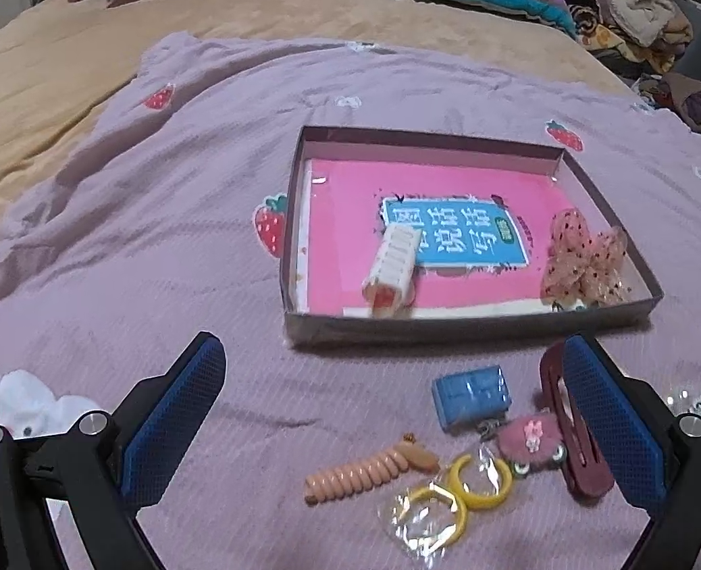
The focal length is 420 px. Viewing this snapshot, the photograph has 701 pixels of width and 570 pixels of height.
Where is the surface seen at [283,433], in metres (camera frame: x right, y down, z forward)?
(-0.041, 0.091, 0.239)

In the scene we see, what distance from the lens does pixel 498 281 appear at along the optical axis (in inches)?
12.82

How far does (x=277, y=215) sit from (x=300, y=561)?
0.268 m

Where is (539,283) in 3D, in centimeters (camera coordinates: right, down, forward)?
(15.9, 0.2, 32.8)

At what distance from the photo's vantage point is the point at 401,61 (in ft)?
1.973

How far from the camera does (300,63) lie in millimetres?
555

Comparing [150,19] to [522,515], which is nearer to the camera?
[522,515]

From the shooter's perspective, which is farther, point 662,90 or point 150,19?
point 662,90

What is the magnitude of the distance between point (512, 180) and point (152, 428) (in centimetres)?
43.7

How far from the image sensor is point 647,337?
0.969 feet

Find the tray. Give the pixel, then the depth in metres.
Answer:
[460,331], 0.267 metres

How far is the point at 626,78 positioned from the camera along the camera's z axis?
1378 mm

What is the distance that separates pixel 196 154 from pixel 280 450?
11.75 inches

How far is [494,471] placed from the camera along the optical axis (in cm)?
22.6

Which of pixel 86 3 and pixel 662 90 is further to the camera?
pixel 662 90

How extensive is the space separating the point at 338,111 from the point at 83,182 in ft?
1.005

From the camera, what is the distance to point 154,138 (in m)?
0.391

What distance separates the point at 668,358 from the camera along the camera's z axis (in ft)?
0.923
